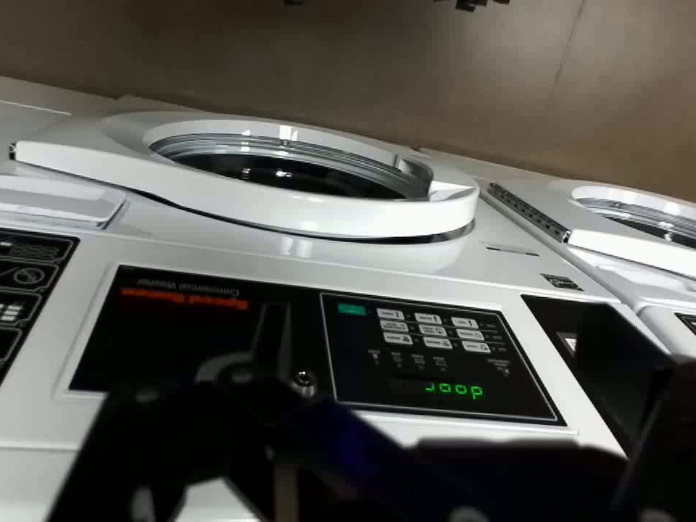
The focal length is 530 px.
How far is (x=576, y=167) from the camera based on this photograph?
136.3 cm

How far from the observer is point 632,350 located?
13.4 cm

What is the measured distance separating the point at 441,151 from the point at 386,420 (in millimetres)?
1056

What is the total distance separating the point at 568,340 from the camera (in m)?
0.47

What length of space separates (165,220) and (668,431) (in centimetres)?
48.8

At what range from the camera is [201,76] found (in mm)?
1131

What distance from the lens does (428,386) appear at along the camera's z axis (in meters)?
0.36

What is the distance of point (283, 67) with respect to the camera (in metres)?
1.15

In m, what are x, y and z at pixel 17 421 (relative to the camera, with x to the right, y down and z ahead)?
(-0.163, 0.079, 0.258)

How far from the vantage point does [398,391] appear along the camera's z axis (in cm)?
35.0

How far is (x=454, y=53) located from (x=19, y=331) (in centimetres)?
111.0

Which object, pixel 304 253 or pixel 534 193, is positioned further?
pixel 534 193

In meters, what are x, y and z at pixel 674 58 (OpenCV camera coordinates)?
(0.770, -0.479, 1.285)

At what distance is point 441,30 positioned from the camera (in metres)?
1.18

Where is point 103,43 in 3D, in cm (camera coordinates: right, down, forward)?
(-50.0, -44.4, 107.3)

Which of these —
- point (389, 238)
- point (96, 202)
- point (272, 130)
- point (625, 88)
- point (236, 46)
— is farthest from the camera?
point (625, 88)

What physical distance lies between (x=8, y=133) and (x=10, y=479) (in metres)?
0.61

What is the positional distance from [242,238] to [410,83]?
832mm

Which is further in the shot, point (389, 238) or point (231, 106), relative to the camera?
point (231, 106)

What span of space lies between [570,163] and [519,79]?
261mm

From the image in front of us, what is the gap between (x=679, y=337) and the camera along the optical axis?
523 millimetres

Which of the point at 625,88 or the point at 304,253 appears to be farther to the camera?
the point at 625,88

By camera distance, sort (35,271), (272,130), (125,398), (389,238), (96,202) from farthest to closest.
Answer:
(272,130), (389,238), (96,202), (35,271), (125,398)
